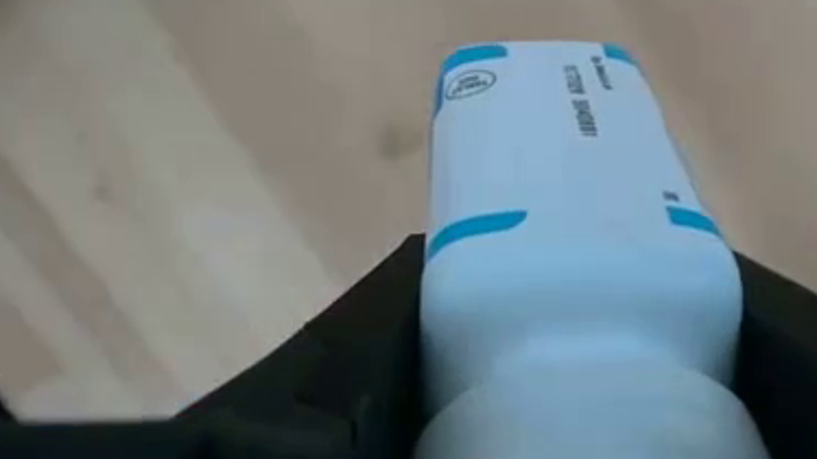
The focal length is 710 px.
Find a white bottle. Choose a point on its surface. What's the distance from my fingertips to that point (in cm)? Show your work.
Where the fingertips would meet: pixel (557, 272), depth ≈ 10.9 cm
White bottle: pixel (590, 449), depth ≈ 5.9 cm
Forward = object depth - fingertip depth = 5.9 - 10.9 = -5.0 cm
Right of the fingertips ≈ -0.2 cm
Down from the fingertips ≈ 0.6 cm
Distance = √(forward² + right² + down²) = √((-5.0)² + (-0.2)² + 0.6²) = 5.0 cm
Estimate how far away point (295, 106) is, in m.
0.244
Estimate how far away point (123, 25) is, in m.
0.248
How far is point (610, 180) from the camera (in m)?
0.082
